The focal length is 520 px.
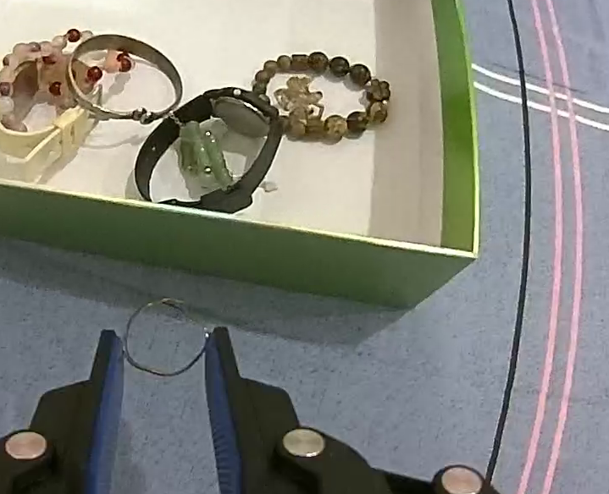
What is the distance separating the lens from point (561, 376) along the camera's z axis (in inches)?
9.15

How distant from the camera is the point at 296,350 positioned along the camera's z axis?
22.4 centimetres

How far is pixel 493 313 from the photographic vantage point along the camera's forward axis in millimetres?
240

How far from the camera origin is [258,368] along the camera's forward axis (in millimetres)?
219

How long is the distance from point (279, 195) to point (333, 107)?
0.194ft

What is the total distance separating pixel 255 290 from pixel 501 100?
0.590 ft

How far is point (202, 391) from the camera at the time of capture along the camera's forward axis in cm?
21.3

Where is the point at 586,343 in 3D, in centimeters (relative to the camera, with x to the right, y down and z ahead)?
(15.0, 5.0, 24.0)

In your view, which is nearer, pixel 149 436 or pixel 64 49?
pixel 149 436

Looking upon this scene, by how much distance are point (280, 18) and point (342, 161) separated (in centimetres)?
9.8

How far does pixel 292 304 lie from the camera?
9.06 inches

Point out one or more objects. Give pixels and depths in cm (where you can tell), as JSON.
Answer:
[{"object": "thin wire hoop", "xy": [165, 338]}, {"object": "cream bangle", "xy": [39, 135]}, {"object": "black watch", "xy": [217, 156], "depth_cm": 23.1}, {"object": "green box", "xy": [457, 19], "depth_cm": 20.5}, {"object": "brown bead bracelet", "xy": [331, 98]}, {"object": "silver bangle", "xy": [128, 72]}]

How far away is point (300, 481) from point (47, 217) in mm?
154

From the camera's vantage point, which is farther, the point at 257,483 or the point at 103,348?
the point at 103,348

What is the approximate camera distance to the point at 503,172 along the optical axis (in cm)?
26.6

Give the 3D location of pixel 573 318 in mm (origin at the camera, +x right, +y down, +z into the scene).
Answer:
(142, 37, 243)

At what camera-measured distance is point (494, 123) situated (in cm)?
27.6

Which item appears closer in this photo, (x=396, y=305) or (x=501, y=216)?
(x=396, y=305)
